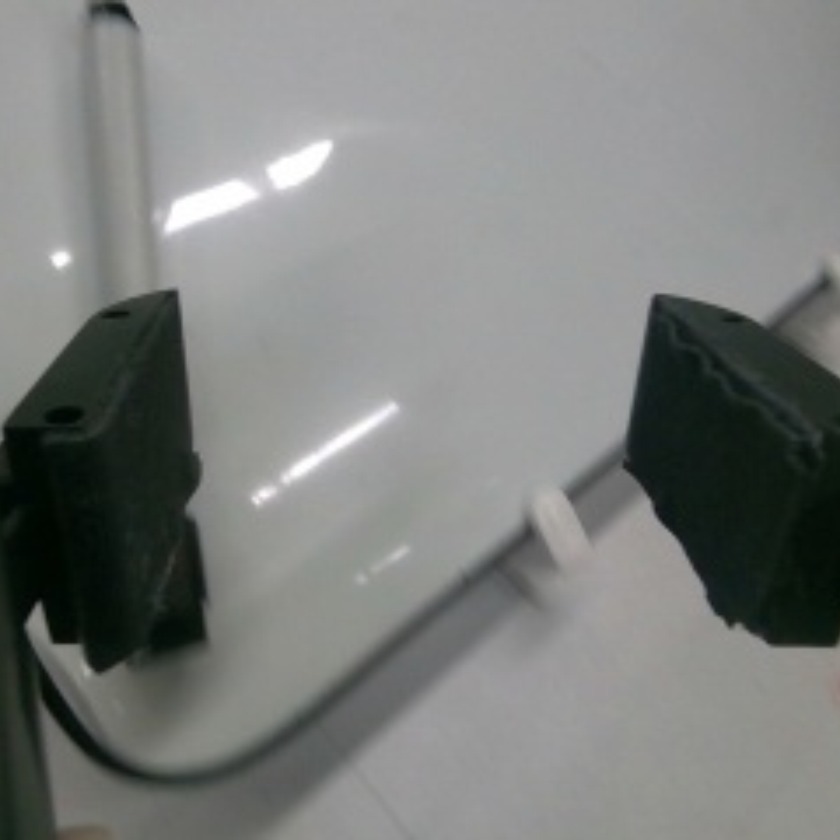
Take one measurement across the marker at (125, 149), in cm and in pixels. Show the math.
True span ≈ 1.1 cm
Endpoints: (87, 153), (147, 148)
Apparent span = √((147 - 87)² + (153 - 148)²) = 60 px
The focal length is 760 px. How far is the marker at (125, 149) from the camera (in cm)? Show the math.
Depth = focal length × true span / apparent span = 760 × 1.1 / 60 = 13.9 cm
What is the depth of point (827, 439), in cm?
7.5
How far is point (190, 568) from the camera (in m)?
0.146
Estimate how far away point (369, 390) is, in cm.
17.3
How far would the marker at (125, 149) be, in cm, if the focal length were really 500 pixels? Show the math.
Depth = focal length × true span / apparent span = 500 × 1.1 / 60 = 9.2 cm
